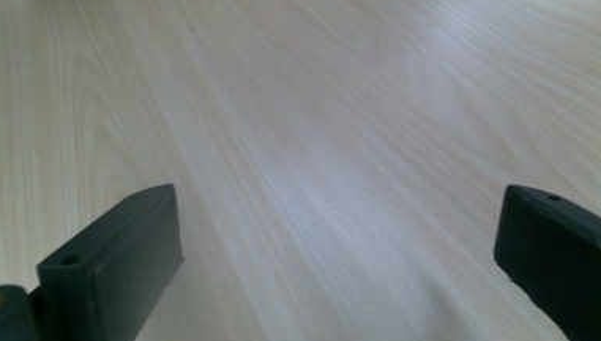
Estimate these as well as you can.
- What's the range from the camera to point [587, 262] in cm?
- Around 7 cm.
- Depth reading at point [160, 169] in cm?
- 18 cm, roughly.
- Who's farther from the camera here, point [145, 134] or point [417, 193]?
- point [145, 134]
- Can you measure point [417, 193] to point [160, 169] in cm?
- roughly 13 cm
- Say the depth of point [246, 332]. (in cm)
- Looks like 13 cm.
- For this image, determine the depth of point [256, 253]. (in cm)
- Maybe 15 cm.
- What distance is point [240, 90] from the camera at in cm?
- Maybe 20 cm.
- Give me the direct distance from point [256, 253] to point [587, 262]. (in cm)
- roughly 11 cm
